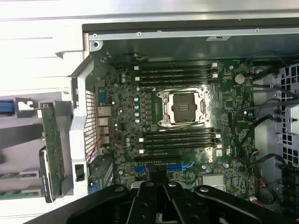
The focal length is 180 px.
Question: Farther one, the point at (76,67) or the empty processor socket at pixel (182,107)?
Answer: empty processor socket at pixel (182,107)

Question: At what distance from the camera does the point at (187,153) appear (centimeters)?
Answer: 36

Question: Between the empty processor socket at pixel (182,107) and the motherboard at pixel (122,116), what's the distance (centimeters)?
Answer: 12

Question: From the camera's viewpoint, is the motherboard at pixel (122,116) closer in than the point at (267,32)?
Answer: No

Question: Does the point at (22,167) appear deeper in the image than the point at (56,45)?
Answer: Yes

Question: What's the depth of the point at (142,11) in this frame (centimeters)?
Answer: 37

